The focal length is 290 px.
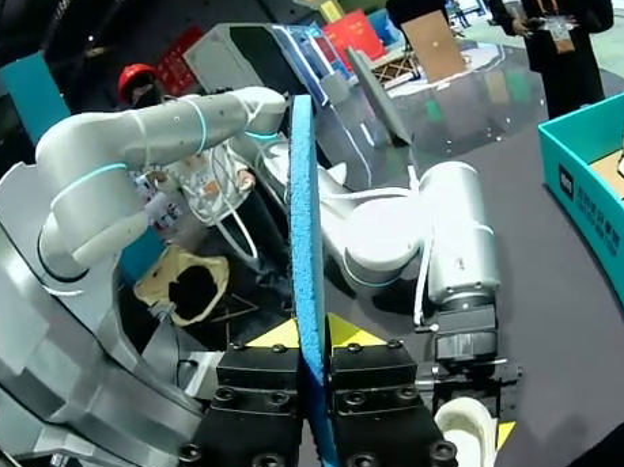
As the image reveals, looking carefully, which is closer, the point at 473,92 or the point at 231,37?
the point at 473,92

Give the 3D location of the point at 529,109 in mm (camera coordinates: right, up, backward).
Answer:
(2226, 1220, -2111)

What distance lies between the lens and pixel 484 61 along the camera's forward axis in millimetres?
3626

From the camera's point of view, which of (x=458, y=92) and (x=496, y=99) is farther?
(x=458, y=92)

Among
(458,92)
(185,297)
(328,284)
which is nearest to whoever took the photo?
(328,284)

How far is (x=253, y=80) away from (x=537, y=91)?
4.560 m

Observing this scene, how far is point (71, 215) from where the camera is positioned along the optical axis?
0.255 m

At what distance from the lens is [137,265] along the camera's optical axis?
1.925 m

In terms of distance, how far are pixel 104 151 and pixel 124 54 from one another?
7.779 meters

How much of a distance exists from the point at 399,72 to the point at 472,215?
5.880m

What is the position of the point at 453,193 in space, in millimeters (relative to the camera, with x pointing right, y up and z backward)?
(187, 51, -347)

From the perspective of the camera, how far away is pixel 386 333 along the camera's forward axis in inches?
18.50

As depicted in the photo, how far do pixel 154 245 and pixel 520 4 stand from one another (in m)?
2.885

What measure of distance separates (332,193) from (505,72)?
4408 millimetres

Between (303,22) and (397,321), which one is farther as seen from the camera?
(303,22)

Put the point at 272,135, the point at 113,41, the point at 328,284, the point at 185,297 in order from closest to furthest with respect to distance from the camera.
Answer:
1. the point at 272,135
2. the point at 328,284
3. the point at 185,297
4. the point at 113,41

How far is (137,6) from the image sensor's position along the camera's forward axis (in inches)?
169.87

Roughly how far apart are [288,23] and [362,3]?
187.3cm

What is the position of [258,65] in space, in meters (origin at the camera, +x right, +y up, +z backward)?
(-1.043, 3.222, -4.826)

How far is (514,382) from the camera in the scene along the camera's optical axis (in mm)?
234

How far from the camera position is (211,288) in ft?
6.439

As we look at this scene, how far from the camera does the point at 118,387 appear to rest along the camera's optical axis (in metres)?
0.479

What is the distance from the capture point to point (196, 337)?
1710 mm
